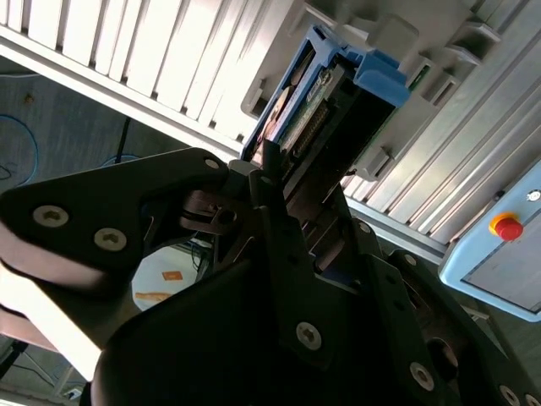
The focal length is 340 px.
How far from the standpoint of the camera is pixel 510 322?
181.3cm

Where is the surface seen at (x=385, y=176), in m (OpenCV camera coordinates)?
(0.159, -0.034, 0.459)

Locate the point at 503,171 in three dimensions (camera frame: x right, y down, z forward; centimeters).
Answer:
(31.3, -4.0, 44.4)

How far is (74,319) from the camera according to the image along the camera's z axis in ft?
0.218

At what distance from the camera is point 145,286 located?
1556 millimetres

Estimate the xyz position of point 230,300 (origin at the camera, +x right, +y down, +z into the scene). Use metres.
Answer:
(-0.009, 0.022, 0.074)

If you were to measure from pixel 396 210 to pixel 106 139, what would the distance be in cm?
121.6

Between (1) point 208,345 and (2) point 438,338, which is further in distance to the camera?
(2) point 438,338

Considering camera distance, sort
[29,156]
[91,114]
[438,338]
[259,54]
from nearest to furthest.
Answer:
[438,338] < [259,54] < [91,114] < [29,156]

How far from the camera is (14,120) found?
131.2 cm

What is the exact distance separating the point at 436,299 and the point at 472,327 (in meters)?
0.012

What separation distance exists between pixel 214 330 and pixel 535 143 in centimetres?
50.8

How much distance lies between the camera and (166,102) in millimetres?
421

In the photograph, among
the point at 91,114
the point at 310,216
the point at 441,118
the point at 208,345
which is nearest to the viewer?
the point at 208,345

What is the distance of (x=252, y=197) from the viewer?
0.111 m

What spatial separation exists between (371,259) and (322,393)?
0.048m

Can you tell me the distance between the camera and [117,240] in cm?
7.3

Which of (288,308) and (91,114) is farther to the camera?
(91,114)

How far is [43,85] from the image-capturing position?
4.037 feet

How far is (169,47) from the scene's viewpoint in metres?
0.387

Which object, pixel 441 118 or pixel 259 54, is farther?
pixel 441 118

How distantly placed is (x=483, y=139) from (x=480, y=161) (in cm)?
3.1

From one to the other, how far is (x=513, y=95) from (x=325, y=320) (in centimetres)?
44.7
